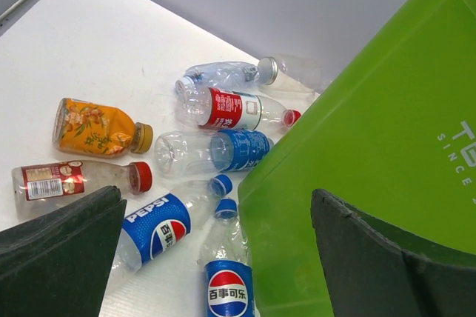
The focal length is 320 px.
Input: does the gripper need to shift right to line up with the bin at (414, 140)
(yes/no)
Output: yes
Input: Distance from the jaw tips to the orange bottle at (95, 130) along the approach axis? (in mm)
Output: 186 millimetres
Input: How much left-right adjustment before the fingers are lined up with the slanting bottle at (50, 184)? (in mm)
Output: left 179 millimetres
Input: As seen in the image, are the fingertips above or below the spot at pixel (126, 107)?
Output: below
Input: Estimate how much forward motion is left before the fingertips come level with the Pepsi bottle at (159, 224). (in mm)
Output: 87 millimetres
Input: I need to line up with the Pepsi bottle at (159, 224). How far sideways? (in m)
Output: left 0.071 metres
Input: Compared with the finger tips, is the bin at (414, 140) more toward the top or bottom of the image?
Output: top
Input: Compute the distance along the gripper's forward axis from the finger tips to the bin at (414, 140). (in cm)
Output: 7.8 centimetres
